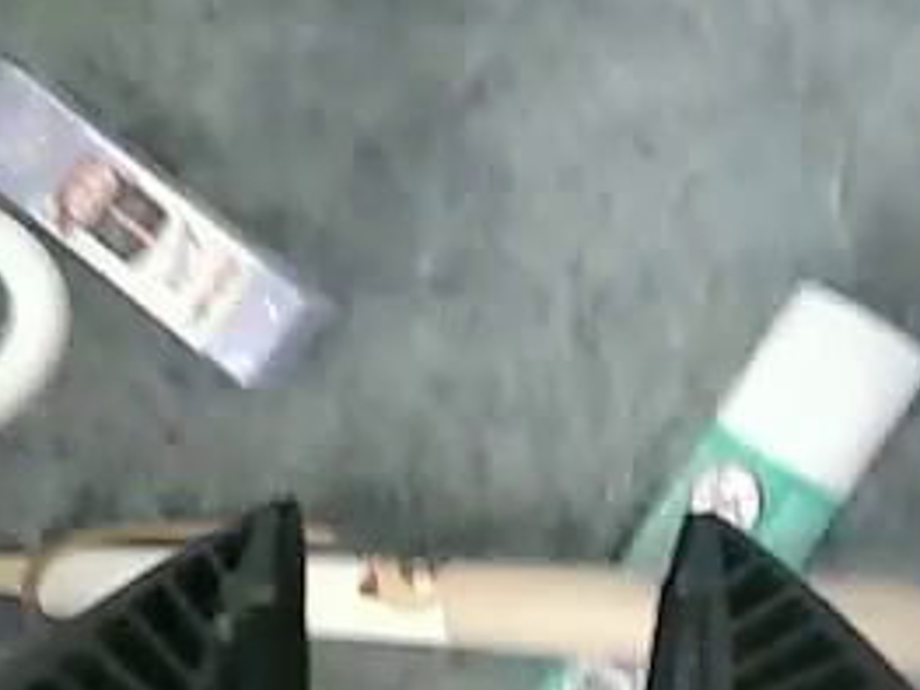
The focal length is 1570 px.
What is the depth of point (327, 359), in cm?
23.1
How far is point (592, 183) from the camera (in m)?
0.23
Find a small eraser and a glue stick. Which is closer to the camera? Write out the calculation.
Small eraser: at (71, 180), depth ≈ 22.8 cm
Glue stick: at (823, 390), depth ≈ 19.9 cm
Compare the depths: 19.9 < 22.8
Closer: glue stick
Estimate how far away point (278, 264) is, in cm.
22.3
